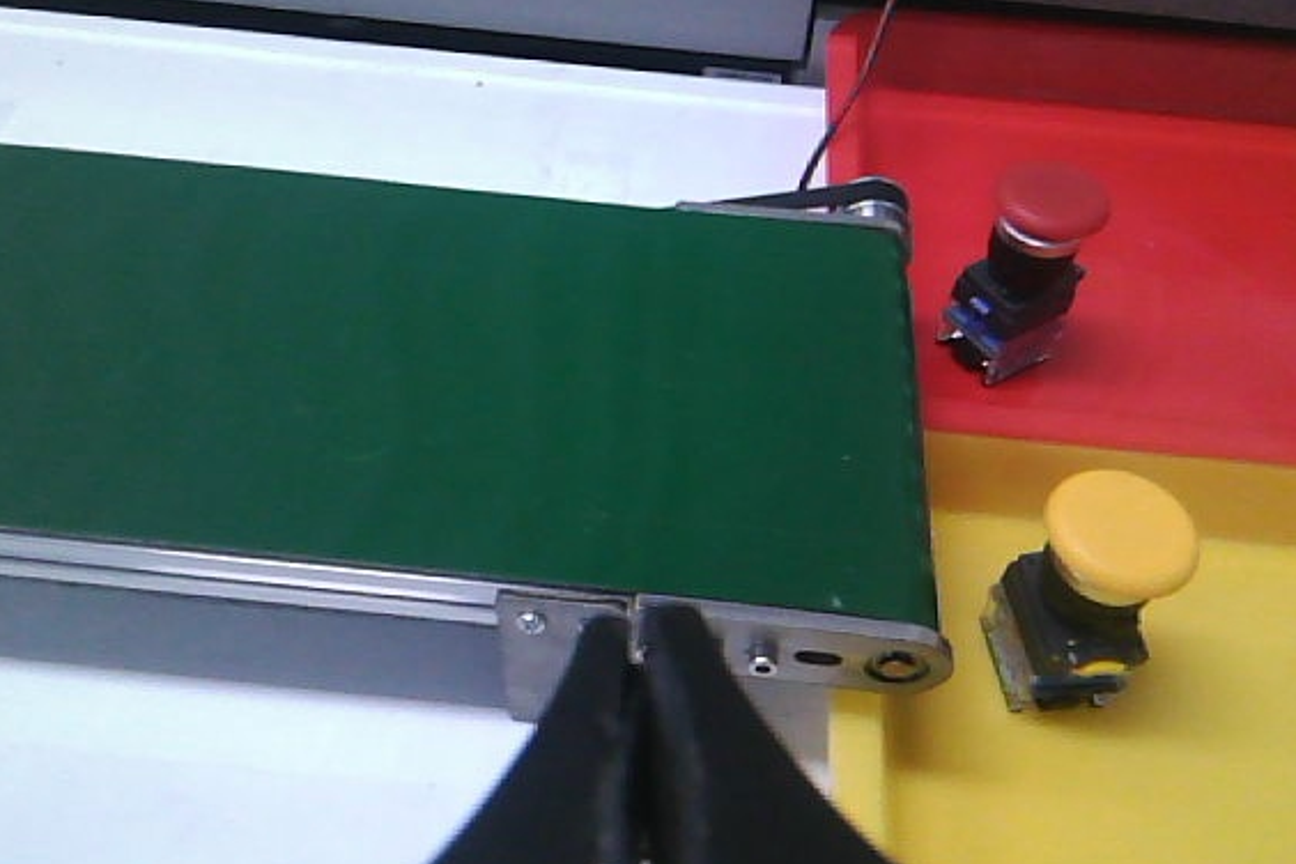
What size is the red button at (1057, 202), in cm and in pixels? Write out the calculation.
Actual span ≈ 3.5 cm
Edge pixels: (998, 202), (1108, 202)
Span in pixels = 1108 − 998 = 110 px
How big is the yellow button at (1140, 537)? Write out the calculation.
Actual span ≈ 3.6 cm
Edge pixels: (1048, 537), (1196, 537)
Span in pixels = 1196 − 1048 = 148 px
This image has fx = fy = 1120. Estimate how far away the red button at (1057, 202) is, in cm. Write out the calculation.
Distance = focal length × actual span ÷ span in pixels = 1120 × 3.5 ÷ 110 = 35.6 cm
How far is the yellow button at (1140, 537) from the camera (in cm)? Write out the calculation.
Distance = focal length × actual span ÷ span in pixels = 1120 × 3.6 ÷ 148 = 27.2 cm
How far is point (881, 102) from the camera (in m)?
0.529
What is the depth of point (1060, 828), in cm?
31.2
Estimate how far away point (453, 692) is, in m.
0.334
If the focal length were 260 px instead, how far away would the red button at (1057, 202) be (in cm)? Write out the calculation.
Distance = focal length × actual span ÷ span in pixels = 260 × 3.5 ÷ 110 = 8.3 cm
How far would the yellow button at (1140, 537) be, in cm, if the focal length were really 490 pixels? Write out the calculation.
Distance = focal length × actual span ÷ span in pixels = 490 × 3.6 ÷ 148 = 11.9 cm
